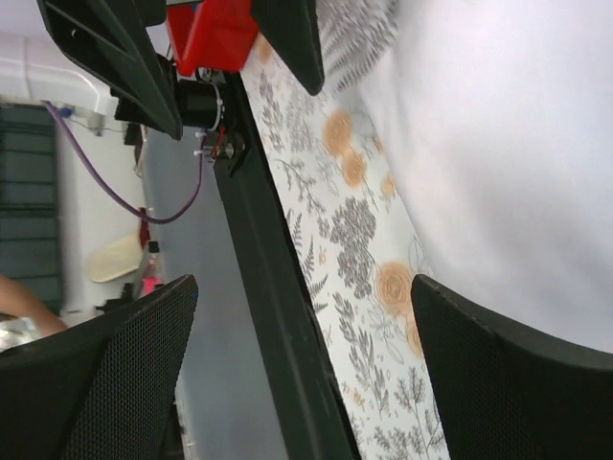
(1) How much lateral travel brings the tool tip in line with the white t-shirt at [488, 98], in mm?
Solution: I'd say 98 millimetres right.
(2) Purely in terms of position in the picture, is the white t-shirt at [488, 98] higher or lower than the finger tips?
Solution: The white t-shirt at [488, 98] is higher in the picture.
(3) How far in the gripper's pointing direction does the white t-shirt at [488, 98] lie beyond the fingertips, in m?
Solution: 0.103 metres or so.
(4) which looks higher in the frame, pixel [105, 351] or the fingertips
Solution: The fingertips are higher in the frame.
